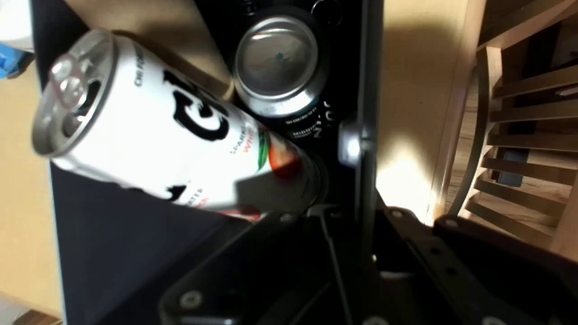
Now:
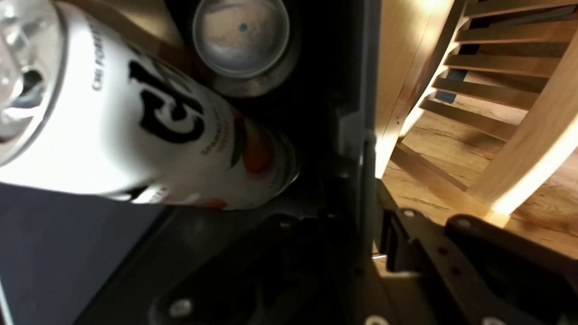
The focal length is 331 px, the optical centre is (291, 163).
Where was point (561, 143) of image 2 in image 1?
out of view
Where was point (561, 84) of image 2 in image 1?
out of view
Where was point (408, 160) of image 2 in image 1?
hidden
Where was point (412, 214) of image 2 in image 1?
on the gripper
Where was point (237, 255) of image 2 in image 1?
on the gripper
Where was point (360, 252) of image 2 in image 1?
on the gripper
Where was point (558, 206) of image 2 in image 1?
out of view
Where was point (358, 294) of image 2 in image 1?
on the gripper
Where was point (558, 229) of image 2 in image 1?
out of view
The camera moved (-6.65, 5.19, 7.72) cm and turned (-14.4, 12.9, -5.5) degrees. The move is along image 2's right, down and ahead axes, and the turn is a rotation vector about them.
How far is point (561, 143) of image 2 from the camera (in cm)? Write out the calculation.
Same point in image 1: out of view, so can't triangulate
Depth ~ 36.4 cm
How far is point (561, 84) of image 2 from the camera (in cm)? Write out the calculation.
Same point in image 1: out of view, so can't triangulate
Depth ~ 38.4 cm
